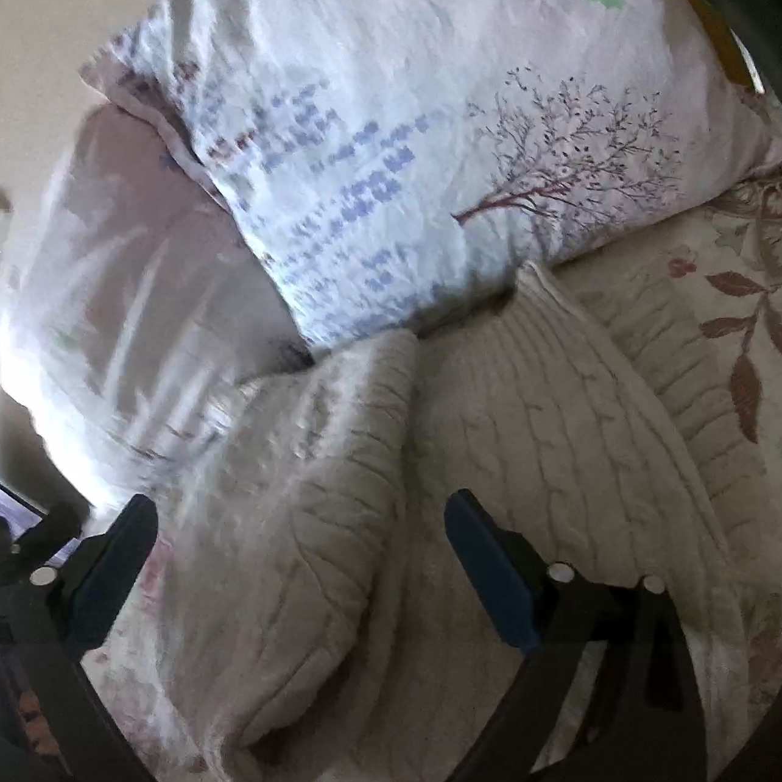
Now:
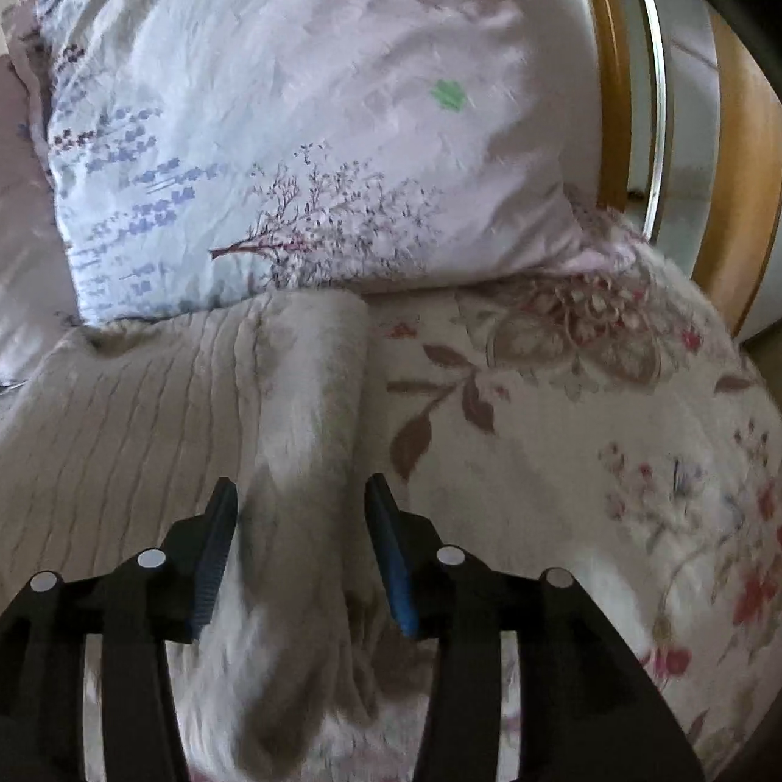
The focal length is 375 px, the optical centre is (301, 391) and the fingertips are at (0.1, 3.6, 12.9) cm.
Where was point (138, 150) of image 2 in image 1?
[319, 129]
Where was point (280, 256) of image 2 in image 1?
[537, 204]
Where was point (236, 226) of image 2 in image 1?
[476, 178]
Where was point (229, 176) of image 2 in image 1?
[447, 123]
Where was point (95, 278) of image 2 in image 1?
[315, 285]
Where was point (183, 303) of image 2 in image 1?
[435, 288]
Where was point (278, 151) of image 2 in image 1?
[486, 84]
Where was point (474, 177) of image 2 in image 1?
[673, 72]
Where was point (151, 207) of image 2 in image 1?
[364, 184]
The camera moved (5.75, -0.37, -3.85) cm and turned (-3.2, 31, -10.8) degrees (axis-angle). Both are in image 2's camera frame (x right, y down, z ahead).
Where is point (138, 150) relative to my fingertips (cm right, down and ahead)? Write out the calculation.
Same point in image 1: (319, 129)
Lens distortion: too large to triangulate
Estimated depth ~ 19.5 cm
Right of the camera ~ -10.9 cm
Down from the camera ~ -16.1 cm
Offset = (right, down, depth) - fingertips = (-10.9, -16.1, 19.5) - (0.1, 3.6, 12.9) = (-11.0, -19.7, 6.6) cm
Between the fingers? no
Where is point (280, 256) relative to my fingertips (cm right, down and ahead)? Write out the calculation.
Same point in image 1: (537, 204)
Lens distortion: too large to triangulate
Estimated depth ~ 21.8 cm
Right of the camera ~ -1.3 cm
Down from the camera ~ -8.2 cm
Offset = (right, down, depth) - fingertips = (-1.3, -8.2, 21.8) - (0.1, 3.6, 12.9) = (-1.4, -11.8, 8.9) cm
Between the fingers? no
